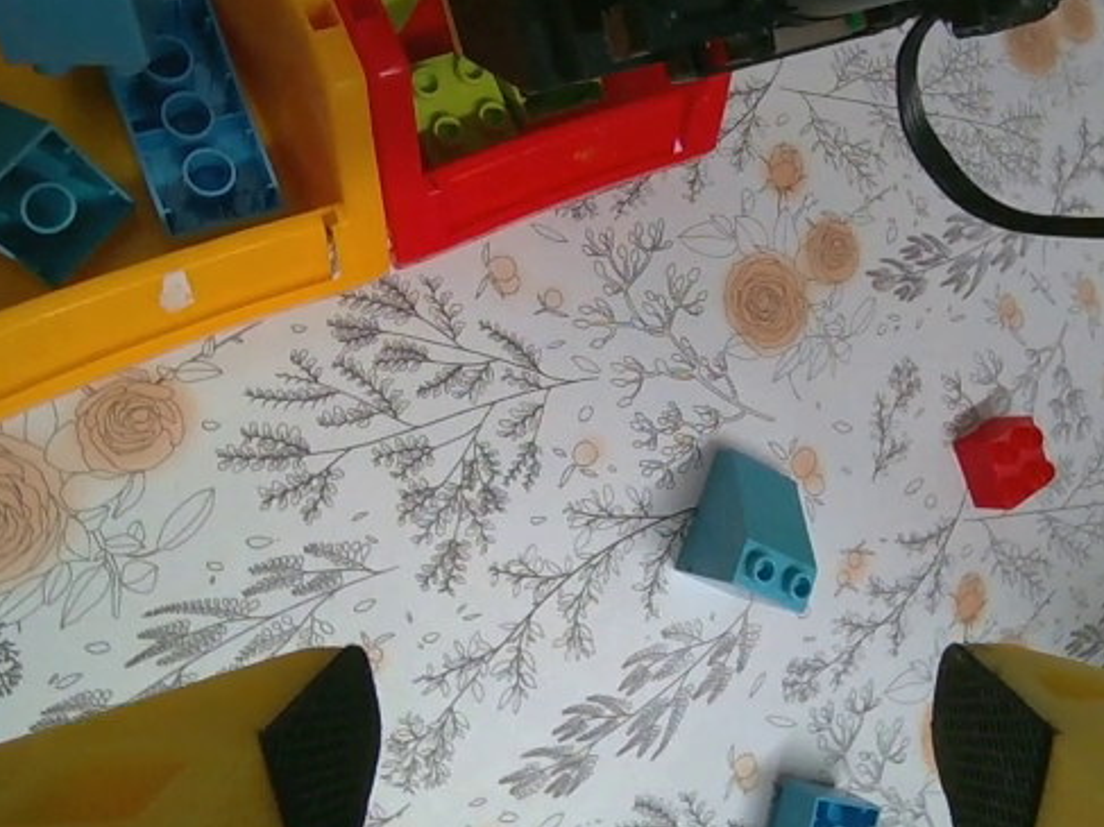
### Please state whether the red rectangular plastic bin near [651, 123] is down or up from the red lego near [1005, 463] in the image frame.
up

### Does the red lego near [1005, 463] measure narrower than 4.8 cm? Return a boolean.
true

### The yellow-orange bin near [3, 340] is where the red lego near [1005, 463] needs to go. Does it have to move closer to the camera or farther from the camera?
closer

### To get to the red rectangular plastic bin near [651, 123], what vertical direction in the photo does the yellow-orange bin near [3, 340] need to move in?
up

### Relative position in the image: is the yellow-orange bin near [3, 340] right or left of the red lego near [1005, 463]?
left

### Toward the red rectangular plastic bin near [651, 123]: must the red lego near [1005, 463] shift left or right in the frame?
left

